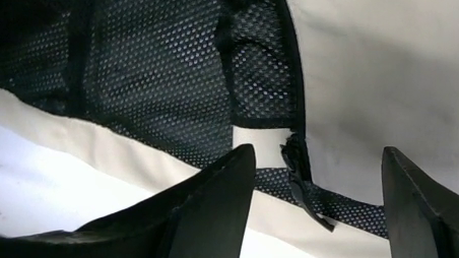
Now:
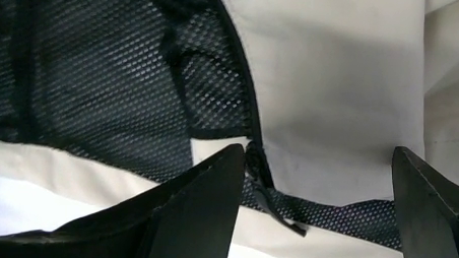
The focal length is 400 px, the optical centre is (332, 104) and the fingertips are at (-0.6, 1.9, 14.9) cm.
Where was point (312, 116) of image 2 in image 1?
[358, 114]
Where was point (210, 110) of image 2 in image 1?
[257, 99]
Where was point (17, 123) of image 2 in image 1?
[66, 97]
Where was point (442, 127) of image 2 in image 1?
out of view
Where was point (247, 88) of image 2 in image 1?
[295, 81]
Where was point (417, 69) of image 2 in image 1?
out of view
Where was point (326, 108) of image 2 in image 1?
[373, 107]
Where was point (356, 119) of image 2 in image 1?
[401, 120]
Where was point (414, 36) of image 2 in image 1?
out of view
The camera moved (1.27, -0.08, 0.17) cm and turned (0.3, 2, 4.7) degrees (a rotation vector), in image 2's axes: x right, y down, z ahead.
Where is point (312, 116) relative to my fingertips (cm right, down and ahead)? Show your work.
In image 1: (358, 114)
Lens distortion: small
Corrected for the turn = (358, 114) rotated by (-0.3, -2, -4.7) degrees = (345, 114)
Disparity in x = 345 - 312 = 33 px
Pixels from centre = 345 - 332 = 13 px
Depth = (focal length * move right - pixels from centre * move ahead) / disparity = (400 * 1.27 - 13 * 0.17) / 33 = (508 - 2.21) / 33 = 505.79 / 33 = 15.3 cm
Right of the camera = (x - centre x) * depth / focal length = (312 - 332) * 15.3 / 400 = -0.8 cm
Down from the camera = (y - centre y) * depth / focal length = (116 - 104) * 15.3 / 400 = 0.5 cm
Offset = (right, down, depth) - fingertips = (-0.8, 0.5, 15.3) - (-0.6, 1.9, 14.9) = (-0.2, -1.4, 0.4) cm
Between the fingers? maybe
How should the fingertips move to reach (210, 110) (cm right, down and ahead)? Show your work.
In image 1: (257, 99)
Lens distortion: small
Corrected for the turn = (257, 99) rotated by (-0.3, -2, -4.7) degrees = (242, 108)
Disparity in x = 242 - 210 = 32 px
Pixels from centre = 242 - 332 = -90 px
Depth = (focal length * move right - pixels from centre * move ahead) / disparity = (400 * 1.27 - (-90) * 0.17) / 32 = (508 - (-15.3)) / 32 = 523.3 / 32 = 16.4 cm
Right of the camera = (x - centre x) * depth / focal length = (210 - 332) * 16.4 / 400 = -5.0 cm
Down from the camera = (y - centre y) * depth / focal length = (110 - 104) * 16.4 / 400 = 0.2 cm
Offset = (right, down, depth) - fingertips = (-5.0, 0.2, 16.4) - (-0.6, 1.9, 14.9) = (-4.4, -1.7, 1.5) cm
Between the fingers? no
